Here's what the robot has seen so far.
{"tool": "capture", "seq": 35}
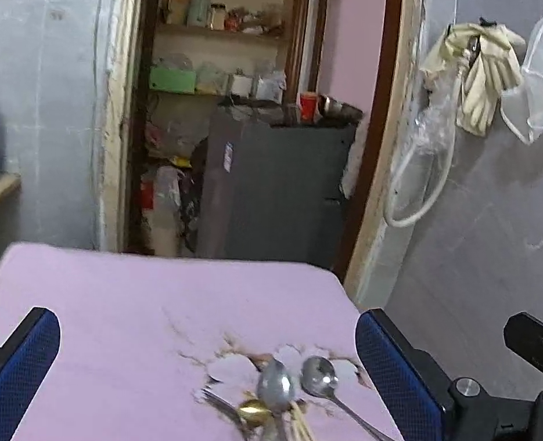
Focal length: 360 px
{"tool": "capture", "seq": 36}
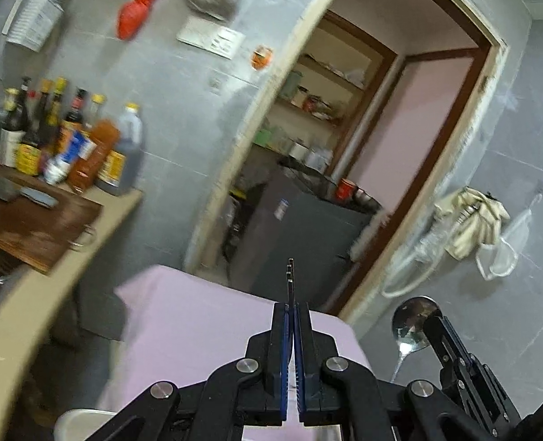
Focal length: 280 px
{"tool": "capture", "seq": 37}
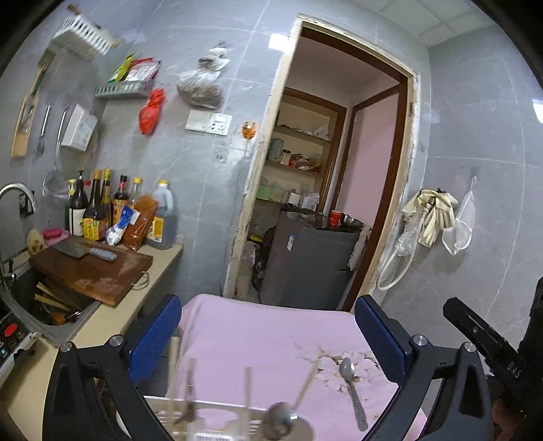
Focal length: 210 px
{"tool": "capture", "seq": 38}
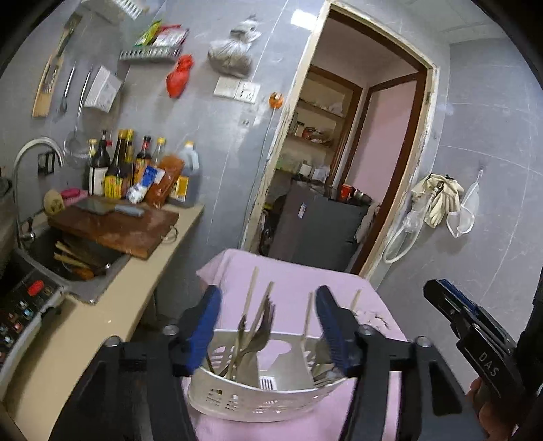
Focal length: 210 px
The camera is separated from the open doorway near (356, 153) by 178.3 centimetres.
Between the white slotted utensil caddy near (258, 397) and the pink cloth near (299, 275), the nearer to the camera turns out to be the white slotted utensil caddy.
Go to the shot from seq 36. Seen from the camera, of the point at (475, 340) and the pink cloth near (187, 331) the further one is the point at (475, 340).
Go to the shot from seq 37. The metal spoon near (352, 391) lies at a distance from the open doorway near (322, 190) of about 195.2 centimetres.
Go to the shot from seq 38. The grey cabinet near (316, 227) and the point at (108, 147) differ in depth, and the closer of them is the point at (108, 147).
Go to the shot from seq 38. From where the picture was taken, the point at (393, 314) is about 94.4 centimetres away.
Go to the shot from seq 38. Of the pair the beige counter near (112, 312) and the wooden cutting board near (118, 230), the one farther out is the wooden cutting board.
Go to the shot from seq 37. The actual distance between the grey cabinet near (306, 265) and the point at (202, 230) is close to 75.1 centimetres.
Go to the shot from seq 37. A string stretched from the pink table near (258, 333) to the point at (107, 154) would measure 92.5 centimetres.
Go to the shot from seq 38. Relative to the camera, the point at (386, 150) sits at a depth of 132.8 centimetres.
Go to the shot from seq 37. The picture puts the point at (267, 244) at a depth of 184.9 centimetres.
